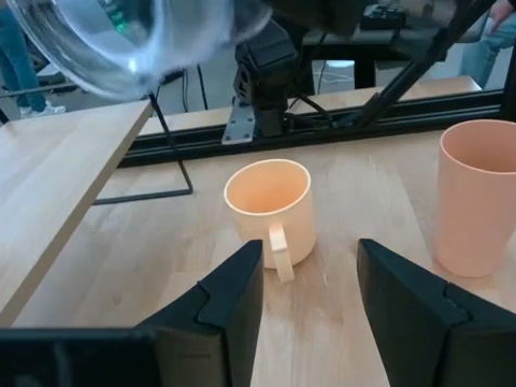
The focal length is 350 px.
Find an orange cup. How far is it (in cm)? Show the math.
Position in the image: (496, 154)
Edges: (442, 265), (508, 121)
Apparent size = √((508 − 442)² + (265 − 121)²) = 158 px
Physical size ≈ 14.2 cm
Distance = focal length × physical size / apparent size = 350 × 14.2 / 158 = 31.5 cm
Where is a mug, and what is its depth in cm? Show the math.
Position in the image: (269, 195)
Edges: (257, 162), (298, 262)
Apparent size = √((298 − 257)² + (262 − 162)²) = 108 px
Physical size ≈ 11.2 cm
Distance = focal length × physical size / apparent size = 350 × 11.2 / 108 = 36.3 cm
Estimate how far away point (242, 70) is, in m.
0.496
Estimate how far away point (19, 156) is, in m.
0.352
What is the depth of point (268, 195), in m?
0.382
